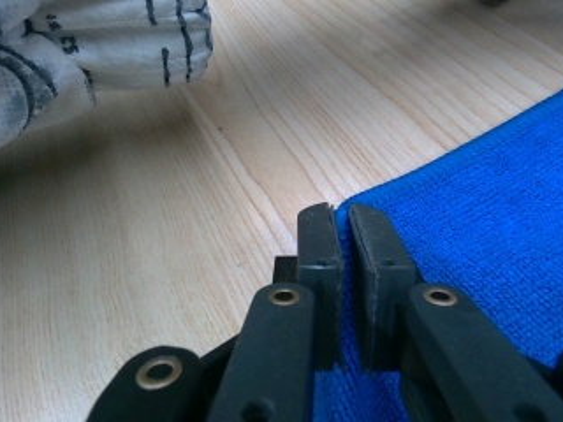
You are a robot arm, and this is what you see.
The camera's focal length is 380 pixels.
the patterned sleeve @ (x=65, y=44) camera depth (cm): 13
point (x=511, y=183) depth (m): 0.12
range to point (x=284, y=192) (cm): 15
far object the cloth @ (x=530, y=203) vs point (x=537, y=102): point (x=537, y=102)
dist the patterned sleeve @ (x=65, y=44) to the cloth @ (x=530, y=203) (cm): 16
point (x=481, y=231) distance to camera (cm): 11
